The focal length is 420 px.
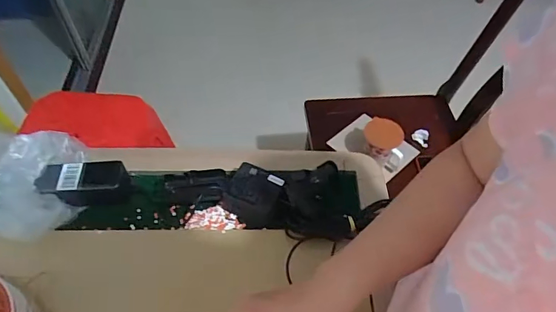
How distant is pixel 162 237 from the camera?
60.6 centimetres

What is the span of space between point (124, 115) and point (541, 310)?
1022 millimetres

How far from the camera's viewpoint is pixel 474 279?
0.914 feet

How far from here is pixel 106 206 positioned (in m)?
0.657

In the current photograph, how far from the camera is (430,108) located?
1.184m

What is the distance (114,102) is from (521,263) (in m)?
1.004

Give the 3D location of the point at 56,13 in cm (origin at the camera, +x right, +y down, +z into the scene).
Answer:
(-114.5, -73.9, 214.7)

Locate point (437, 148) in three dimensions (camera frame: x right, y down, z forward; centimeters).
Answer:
(44.2, -2.1, 116.0)

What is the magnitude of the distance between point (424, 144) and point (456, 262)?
2.963ft

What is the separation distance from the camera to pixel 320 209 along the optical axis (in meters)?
0.626

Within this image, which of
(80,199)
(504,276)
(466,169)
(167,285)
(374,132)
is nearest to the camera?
(504,276)

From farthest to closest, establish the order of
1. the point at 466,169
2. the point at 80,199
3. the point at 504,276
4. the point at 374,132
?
1. the point at 374,132
2. the point at 80,199
3. the point at 466,169
4. the point at 504,276

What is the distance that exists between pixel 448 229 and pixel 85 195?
1.762ft

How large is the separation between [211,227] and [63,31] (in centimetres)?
211.7

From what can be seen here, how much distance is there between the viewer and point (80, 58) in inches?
88.26

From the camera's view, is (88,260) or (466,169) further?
(88,260)

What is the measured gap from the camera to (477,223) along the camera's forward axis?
11.77 inches

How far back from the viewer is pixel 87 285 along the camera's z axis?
571 millimetres

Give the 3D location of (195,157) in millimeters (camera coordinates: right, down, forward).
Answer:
(-140, 2, 704)

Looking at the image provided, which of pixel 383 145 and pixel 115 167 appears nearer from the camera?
pixel 115 167

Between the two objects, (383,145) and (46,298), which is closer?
(46,298)

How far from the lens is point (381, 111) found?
118.8 cm

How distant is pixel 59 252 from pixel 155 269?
0.481 feet
